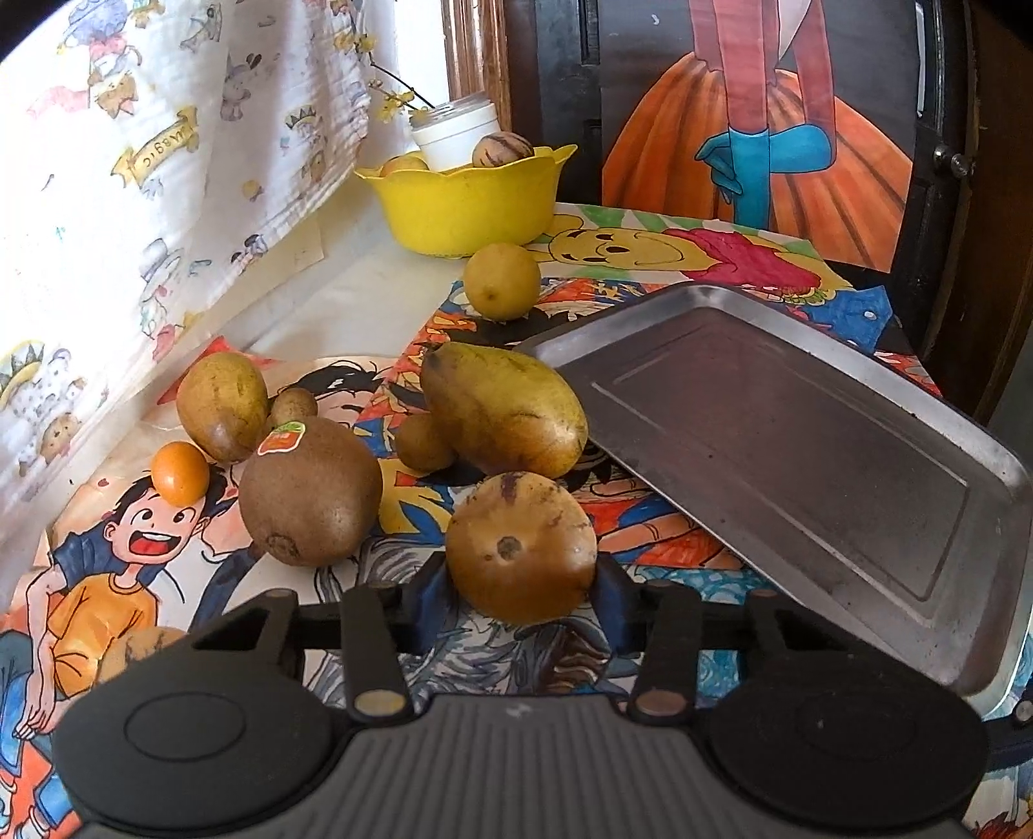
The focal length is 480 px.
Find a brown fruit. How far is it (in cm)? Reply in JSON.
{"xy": [518, 540], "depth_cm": 12.7}
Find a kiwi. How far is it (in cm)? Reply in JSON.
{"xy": [421, 446], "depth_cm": 20.4}
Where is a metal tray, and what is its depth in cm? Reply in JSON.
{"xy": [840, 479], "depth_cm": 19.3}
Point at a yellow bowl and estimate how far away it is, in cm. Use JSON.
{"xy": [457, 211], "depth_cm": 37.9}
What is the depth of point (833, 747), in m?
0.043
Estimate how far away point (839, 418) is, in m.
0.226
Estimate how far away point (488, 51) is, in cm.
42.5
